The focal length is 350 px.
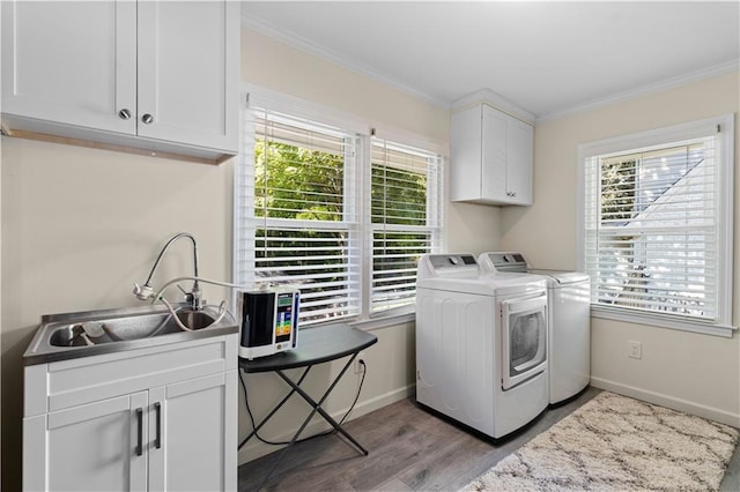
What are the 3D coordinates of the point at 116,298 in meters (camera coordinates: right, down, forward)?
(-1.17, 0.24, 1.63)

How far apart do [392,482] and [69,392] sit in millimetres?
1530

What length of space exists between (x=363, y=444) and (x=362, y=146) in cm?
200

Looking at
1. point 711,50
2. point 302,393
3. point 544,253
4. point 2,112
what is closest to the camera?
point 2,112

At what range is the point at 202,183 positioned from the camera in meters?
1.88

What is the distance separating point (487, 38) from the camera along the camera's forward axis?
2158 millimetres

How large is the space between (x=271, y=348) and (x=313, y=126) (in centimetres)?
143

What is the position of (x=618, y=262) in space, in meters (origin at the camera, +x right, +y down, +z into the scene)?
(2.12, 0.14, 3.01)

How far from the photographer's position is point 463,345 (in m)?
2.38

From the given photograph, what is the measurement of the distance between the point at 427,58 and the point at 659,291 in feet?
8.34

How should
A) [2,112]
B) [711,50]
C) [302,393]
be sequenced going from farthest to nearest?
[711,50]
[302,393]
[2,112]

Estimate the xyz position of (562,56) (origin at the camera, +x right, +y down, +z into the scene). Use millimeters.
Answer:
(1289, -1274, 2361)

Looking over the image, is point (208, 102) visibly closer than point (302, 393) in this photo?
Yes

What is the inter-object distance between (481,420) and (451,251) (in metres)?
1.42

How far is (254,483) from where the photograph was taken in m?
1.84

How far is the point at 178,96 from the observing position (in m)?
1.50

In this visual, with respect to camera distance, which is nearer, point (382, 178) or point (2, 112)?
point (2, 112)

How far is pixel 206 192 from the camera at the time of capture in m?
1.89

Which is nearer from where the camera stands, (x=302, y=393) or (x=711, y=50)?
(x=302, y=393)

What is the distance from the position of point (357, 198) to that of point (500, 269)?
145cm

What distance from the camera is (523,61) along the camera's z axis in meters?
2.44

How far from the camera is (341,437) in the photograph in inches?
90.4

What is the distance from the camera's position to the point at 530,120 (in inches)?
135
